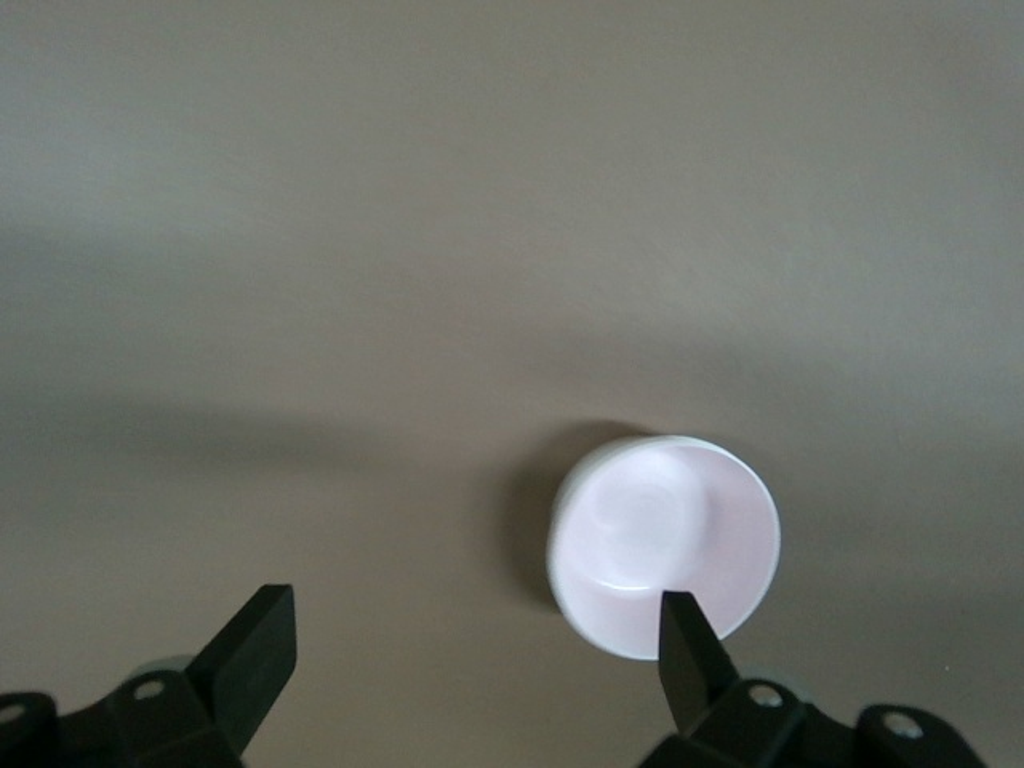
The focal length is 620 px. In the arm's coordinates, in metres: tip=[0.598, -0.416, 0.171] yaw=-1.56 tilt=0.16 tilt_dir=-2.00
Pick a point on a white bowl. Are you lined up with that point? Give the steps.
White bowl: pixel (656, 512)
Where the gripper would land: (450, 460)
Error right in the picture ≈ 0.108 m
Error up in the picture ≈ -0.031 m
Picture right, in the arm's axes = (cos(yaw), sin(yaw)) = (cos(-1.56), sin(-1.56)) = (0.011, -1.000)
Picture up, in the arm's axes = (-sin(yaw), cos(yaw)) = (1.000, 0.011)
Move = error right · picture right + error up · picture up = 0.108 · (0.011, -1.000) + (-0.031) · (1.000, 0.011) = (-0.030, -0.108) m
Target = tip + move = (0.598, -0.416) + (-0.030, -0.108) = (0.568, -0.524) m
Length of the move = √((-0.030)² + (-0.108)²) = 0.112 m
Lined up (within 0.02 m)? 0.112 ≥ 0.02, so no
